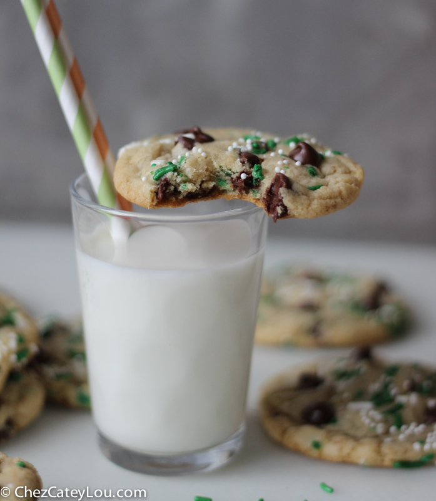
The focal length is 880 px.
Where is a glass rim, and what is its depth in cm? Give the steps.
Pixel: (157, 217)
Edge pixels: (71, 196), (263, 210)
Span in the image = sqrt((263 - 71)^2 + (210 - 196)^2) = 193 px
True span ≈ 5.4 cm
Distance from the camera = focal length * true span / span in the image = 880 * 5.4 / 193 = 24.6 cm
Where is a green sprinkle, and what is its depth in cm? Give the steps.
Pixel: (414, 463)
Edge pixels: (393, 466), (433, 457)
Span in the image = sqrt((433 - 393)^2 + (466 - 457)^2) = 41 px
True span ≈ 1.3 cm
Distance from the camera = focal length * true span / span in the image = 880 * 1.3 / 41 = 27.9 cm
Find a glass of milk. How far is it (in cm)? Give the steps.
Pixel: (168, 327)
Edge pixels: (166, 209), (173, 472)
Span in the image = sqrt((173 - 166)^2 + (472 - 209)^2) = 263 px
True span ≈ 7.8 cm
Distance from the camera = focal length * true span / span in the image = 880 * 7.8 / 263 = 26.1 cm
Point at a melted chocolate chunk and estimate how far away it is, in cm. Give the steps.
Pixel: (276, 197)
Edge pixels: (274, 222), (281, 173)
Span in the image = sqrt((281 - 274)^2 + (222 - 173)^2) = 49 px
True span ≈ 1.3 cm
Distance from the camera = focal length * true span / span in the image = 880 * 1.3 / 49 = 23.3 cm
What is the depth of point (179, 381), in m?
0.262
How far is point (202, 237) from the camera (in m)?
0.250
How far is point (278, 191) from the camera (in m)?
0.233
